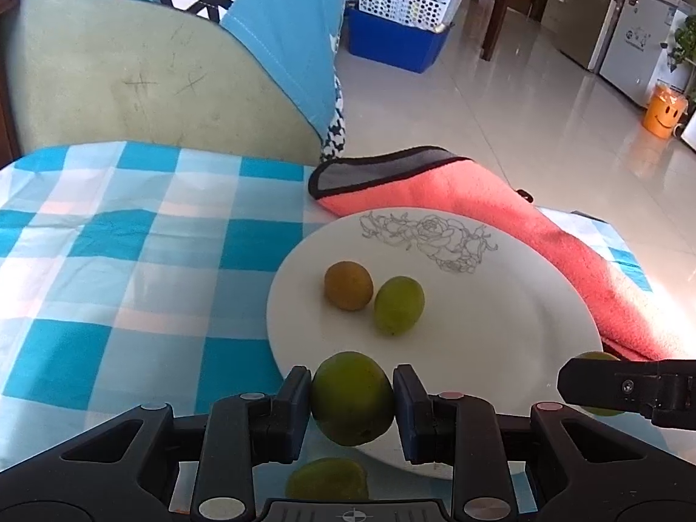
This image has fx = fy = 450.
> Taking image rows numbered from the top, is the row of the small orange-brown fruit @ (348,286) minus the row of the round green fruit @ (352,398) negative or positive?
Negative
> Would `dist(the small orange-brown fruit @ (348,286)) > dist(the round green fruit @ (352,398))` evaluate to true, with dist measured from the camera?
Yes
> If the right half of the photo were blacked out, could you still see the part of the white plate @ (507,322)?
No
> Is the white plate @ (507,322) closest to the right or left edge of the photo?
Right
